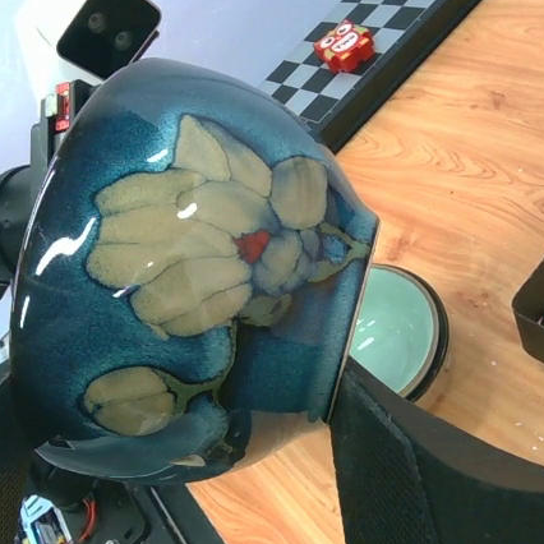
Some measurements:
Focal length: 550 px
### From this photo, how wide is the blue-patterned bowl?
7 centimetres

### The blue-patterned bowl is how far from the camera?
11 centimetres

